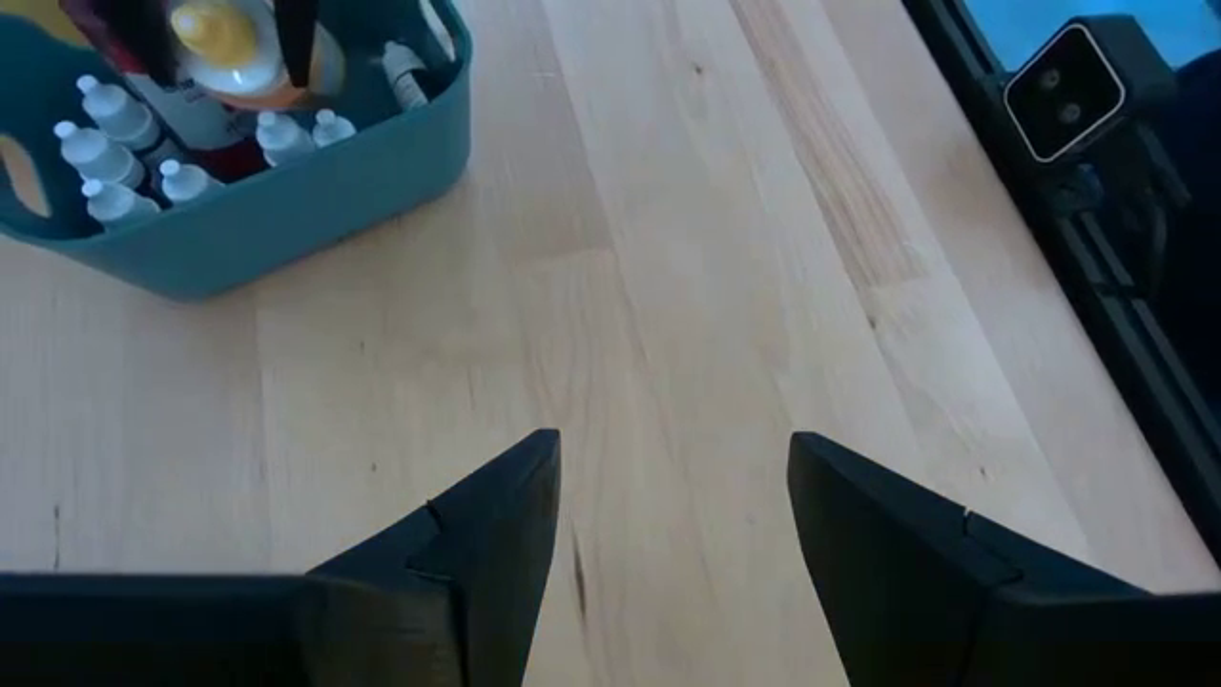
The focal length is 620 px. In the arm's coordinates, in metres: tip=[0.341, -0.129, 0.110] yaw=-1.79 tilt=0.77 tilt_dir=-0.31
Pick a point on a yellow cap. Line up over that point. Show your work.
Yellow cap: pixel (214, 27)
Where the gripper would land: (620, 540)
Error right in the image ≈ -0.108 m
Error up in the image ≈ 0.106 m
Image right, in the arm's axes = (cos(yaw), sin(yaw)) = (cos(-1.79), sin(-1.79)) = (-0.217, -0.976)
Image up, in the arm's axes = (-sin(yaw), cos(yaw)) = (0.976, -0.217)
Move = error right × image right + error up × image up = -0.108 × (-0.217, -0.976) + 0.106 × (0.976, -0.217) = (0.127, 0.082) m
New position = tip + move = (0.341, -0.129) + (0.127, 0.082) = (0.468, -0.047) m
Length of the move = √(0.127² + 0.082²) = 0.151 m
Already lined up (within 0.02 m)? 0.151 ≥ 0.02, so no
